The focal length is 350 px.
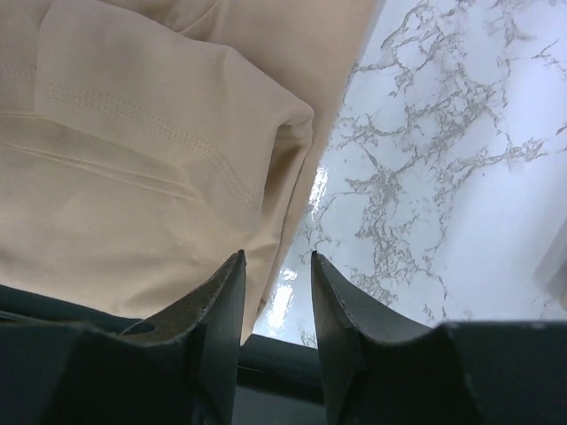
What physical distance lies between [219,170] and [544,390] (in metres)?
0.164

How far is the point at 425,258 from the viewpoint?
8.65 inches

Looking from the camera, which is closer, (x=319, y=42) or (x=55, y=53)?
(x=55, y=53)

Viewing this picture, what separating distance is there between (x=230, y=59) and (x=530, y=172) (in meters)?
0.189

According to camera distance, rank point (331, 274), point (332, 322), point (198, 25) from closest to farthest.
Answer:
point (332, 322), point (331, 274), point (198, 25)

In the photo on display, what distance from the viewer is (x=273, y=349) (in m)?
0.231

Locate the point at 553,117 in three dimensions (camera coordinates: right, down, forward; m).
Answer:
(0.162, -0.057, 0.204)

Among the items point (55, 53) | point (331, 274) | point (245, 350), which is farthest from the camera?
point (245, 350)

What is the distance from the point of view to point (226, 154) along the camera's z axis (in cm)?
17.5

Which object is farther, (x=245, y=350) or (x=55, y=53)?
(x=245, y=350)

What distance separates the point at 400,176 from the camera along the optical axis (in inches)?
8.21

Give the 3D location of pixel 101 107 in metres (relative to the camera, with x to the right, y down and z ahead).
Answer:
(-0.086, -0.051, 0.165)

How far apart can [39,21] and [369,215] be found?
7.98 inches

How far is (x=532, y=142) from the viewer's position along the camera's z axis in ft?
0.678

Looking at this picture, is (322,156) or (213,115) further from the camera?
(322,156)

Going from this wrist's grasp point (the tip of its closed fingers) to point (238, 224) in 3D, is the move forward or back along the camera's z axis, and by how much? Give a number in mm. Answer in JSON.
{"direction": "forward", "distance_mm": 39}

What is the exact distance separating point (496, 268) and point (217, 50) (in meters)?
0.212

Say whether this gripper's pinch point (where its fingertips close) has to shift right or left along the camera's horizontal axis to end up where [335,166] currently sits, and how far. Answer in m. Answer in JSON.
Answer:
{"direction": "right", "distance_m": 0.034}

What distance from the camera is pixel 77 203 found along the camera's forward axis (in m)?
0.198

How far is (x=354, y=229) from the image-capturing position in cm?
21.4

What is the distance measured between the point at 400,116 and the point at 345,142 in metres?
0.036

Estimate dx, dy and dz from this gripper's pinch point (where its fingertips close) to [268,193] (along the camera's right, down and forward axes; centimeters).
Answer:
(-0.5, -3.2, 4.3)

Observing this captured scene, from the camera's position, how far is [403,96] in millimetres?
199

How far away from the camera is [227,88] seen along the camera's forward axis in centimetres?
16.7

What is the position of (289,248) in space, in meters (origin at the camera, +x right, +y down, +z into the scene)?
(0.005, 0.022, 0.216)

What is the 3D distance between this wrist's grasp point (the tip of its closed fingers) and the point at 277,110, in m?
0.070
